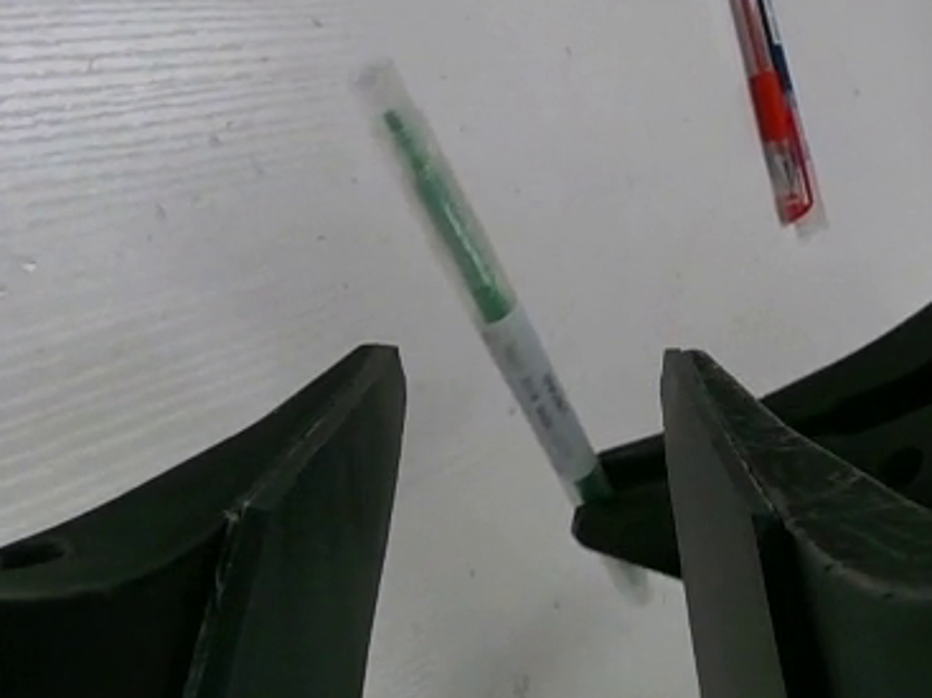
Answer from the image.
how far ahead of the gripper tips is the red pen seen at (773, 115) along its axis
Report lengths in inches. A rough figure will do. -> About 9 in.
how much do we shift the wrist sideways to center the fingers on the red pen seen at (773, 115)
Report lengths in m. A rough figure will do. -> Looks like 0.09 m right.
